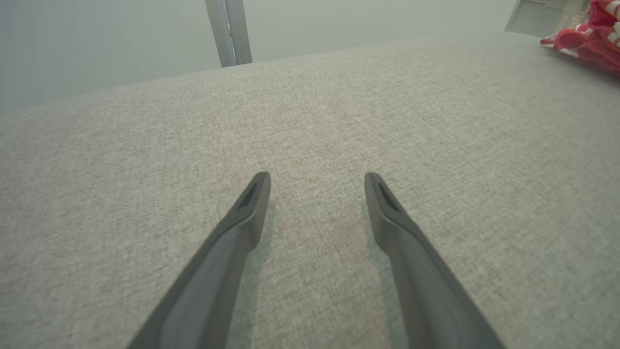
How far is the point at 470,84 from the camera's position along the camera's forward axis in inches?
8.27

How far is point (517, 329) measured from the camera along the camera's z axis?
7.7 cm

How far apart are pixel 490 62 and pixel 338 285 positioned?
11.96 inches

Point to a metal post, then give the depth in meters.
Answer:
(227, 29), 0.506 meters

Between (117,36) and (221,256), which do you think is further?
(117,36)

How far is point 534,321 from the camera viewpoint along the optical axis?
3.11 inches

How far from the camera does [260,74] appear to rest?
23.2 cm

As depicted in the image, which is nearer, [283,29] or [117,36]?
[117,36]

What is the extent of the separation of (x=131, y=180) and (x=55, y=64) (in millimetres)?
500

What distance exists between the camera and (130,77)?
469mm

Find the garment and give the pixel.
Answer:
(588, 39)

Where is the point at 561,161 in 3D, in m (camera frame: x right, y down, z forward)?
(0.153, -0.003, 0.137)

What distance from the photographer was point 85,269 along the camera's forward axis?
90mm

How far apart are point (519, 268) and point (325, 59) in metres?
0.249

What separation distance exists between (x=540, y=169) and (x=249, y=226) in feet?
0.536

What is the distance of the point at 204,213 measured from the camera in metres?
0.109

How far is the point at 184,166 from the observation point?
0.132 meters

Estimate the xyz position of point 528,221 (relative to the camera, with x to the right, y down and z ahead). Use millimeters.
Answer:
(103, 26, 107)

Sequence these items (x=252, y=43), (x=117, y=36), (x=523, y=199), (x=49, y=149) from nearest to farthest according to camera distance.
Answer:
(x=523, y=199)
(x=49, y=149)
(x=117, y=36)
(x=252, y=43)
